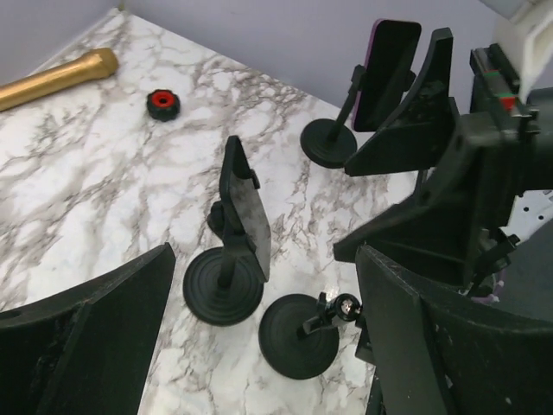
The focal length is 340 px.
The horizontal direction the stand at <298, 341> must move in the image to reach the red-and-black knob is left.
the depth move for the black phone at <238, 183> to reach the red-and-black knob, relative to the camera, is farther
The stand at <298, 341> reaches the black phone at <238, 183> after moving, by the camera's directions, 5.9 cm left, 19.5 cm up and 17.1 cm back.
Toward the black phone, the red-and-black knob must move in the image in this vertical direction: down.
